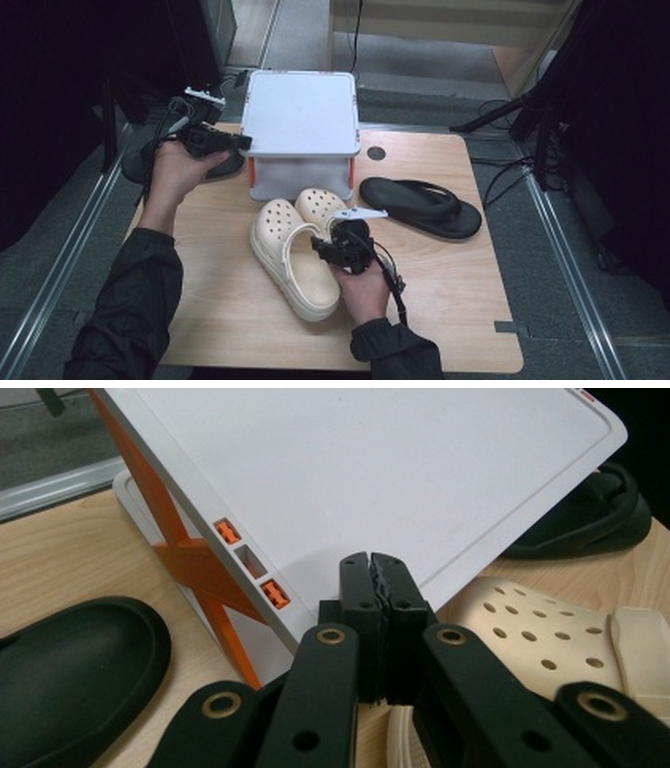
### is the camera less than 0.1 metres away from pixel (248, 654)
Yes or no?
no

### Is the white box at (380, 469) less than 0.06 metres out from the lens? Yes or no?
no

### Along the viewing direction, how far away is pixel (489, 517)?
approx. 0.142 metres

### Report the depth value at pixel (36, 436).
approx. 1.058 metres

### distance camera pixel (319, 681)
approx. 0.061 metres

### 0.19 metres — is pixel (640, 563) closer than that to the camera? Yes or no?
no

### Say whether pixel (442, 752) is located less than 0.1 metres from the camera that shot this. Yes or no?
yes

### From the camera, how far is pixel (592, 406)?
approx. 0.209 metres

